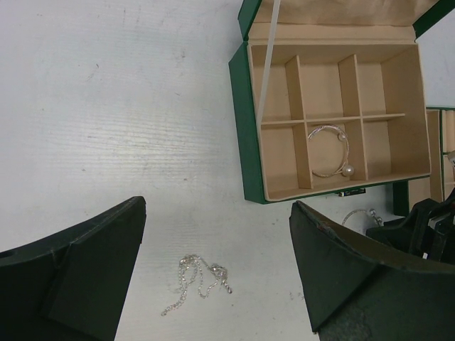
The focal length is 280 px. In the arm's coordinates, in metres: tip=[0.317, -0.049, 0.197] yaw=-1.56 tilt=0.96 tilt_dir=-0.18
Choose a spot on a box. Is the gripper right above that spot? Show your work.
Box: pixel (245, 128)
Where the gripper would land: (182, 195)
Error right in the image ≈ 0.065 m
Error up in the image ≈ 0.075 m
Image right, in the arm's axes = (cos(yaw), sin(yaw)) = (cos(-1.56), sin(-1.56)) = (0.011, -1.000)
Image up, in the arm's axes = (-sin(yaw), cos(yaw)) = (1.000, 0.011)
Move = error right × image right + error up × image up = 0.065 × (0.011, -1.000) + 0.075 × (1.000, 0.011) = (0.076, -0.064) m
New position = tip + move = (0.317, -0.049) + (0.076, -0.064) = (0.393, -0.113) m
Distance to move = √(0.076² + (-0.064)²) = 0.099 m
Lined up (within 0.02 m)? 0.099 ≥ 0.02, so no
